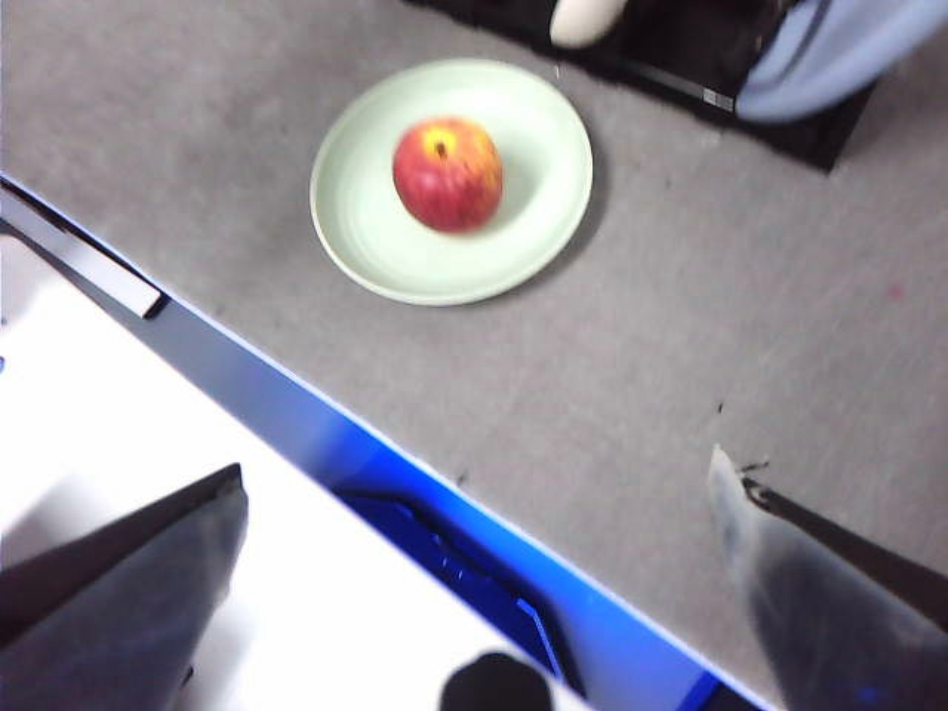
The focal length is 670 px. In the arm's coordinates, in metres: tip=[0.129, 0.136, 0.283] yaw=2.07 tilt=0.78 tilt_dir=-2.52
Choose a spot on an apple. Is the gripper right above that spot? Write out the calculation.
Apple: at (446, 163)
Where the gripper would land: (538, 584)
Offset right in the picture ≈ -0.048 m
Offset up in the picture ≈ 0.242 m
Picture right, in the arm's axes = (cos(yaw), sin(yaw)) = (cos(2.07), sin(2.07)) = (-0.479, 0.878)
Picture up, in the arm's axes = (-sin(yaw), cos(yaw)) = (-0.878, -0.479)
Move = offset right × picture right + offset up × picture up = -0.048 × (-0.479, 0.878) + 0.242 × (-0.878, -0.479) = (-0.189, -0.158) m
Goal = tip + move = (0.129, 0.136) + (-0.189, -0.158) = (-0.060, -0.022) m
Distance to move = √((-0.189)² + (-0.158)²) = 0.246 m
Lined up (within 0.02 m)? 0.246 ≥ 0.02, so no
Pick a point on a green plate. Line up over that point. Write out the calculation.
Green plate: at (403, 259)
Where the gripper would land: (538, 584)
Offset right in the picture ≈ -0.089 m
Offset up in the picture ≈ 0.215 m
Picture right, in the arm's axes = (cos(yaw), sin(yaw)) = (cos(2.07), sin(2.07)) = (-0.479, 0.878)
Picture up, in the arm's axes = (-sin(yaw), cos(yaw)) = (-0.878, -0.479)
Move = offset right × picture right + offset up × picture up = -0.089 × (-0.479, 0.878) + 0.215 × (-0.878, -0.479) = (-0.146, -0.181) m
Goal = tip + move = (0.129, 0.136) + (-0.146, -0.181) = (-0.017, -0.045) m
Distance to move = √((-0.146)² + (-0.181)²) = 0.233 m
Lined up to begin with (within 0.02 m)? 0.233 ≥ 0.02, so no
